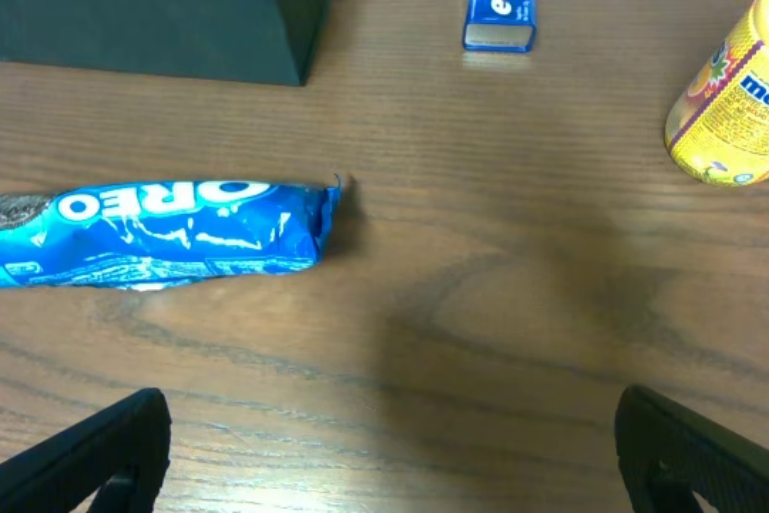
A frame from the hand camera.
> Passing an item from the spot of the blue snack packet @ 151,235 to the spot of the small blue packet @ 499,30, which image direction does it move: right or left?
right
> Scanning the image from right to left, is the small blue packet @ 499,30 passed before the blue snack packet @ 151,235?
yes
